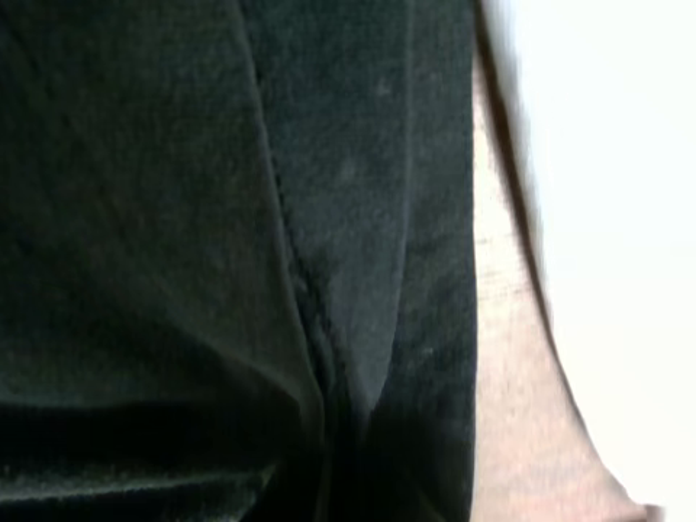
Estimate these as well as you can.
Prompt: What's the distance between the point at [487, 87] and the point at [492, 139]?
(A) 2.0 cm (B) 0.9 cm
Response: B

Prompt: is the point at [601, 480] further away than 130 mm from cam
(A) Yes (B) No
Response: A

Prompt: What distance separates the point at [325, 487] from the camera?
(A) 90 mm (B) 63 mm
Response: B

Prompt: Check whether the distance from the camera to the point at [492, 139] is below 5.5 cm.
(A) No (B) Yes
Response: A

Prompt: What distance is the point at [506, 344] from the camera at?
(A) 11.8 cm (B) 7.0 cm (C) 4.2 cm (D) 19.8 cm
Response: A

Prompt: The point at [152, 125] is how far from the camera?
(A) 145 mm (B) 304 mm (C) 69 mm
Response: C

